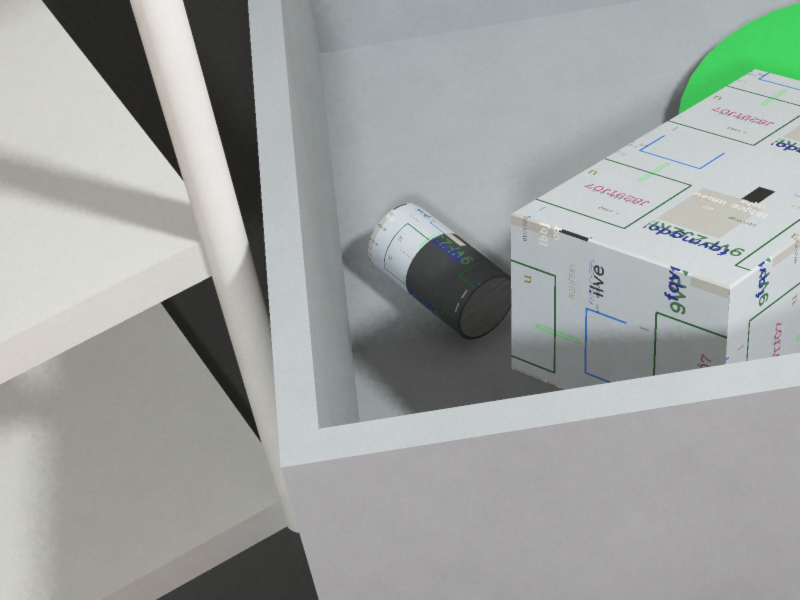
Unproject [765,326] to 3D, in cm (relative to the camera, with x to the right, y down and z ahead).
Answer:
(12.8, 0.9, 66.5)

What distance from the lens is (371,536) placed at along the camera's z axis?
1.983ft

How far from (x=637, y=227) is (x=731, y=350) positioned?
5.8 centimetres

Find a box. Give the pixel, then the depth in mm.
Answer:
(667,247), 661 mm

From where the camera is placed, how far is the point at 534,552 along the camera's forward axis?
620 millimetres

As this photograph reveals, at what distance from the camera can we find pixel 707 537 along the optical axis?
623 mm

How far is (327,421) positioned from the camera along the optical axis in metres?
0.622

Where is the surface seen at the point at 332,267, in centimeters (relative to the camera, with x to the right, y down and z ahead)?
(-2.8, -1.3, 77.9)

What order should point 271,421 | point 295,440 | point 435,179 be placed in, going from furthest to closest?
point 435,179 → point 271,421 → point 295,440

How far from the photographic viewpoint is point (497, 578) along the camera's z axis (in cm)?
62.9

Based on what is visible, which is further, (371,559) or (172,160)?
(172,160)

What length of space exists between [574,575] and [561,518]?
0.110 ft

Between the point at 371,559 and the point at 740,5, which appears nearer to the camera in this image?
the point at 371,559

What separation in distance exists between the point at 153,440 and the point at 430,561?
0.671 ft

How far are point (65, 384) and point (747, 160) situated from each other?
30.3 centimetres

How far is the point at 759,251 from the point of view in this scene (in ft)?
2.154

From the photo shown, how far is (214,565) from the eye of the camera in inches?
29.99

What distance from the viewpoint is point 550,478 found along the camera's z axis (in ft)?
1.939
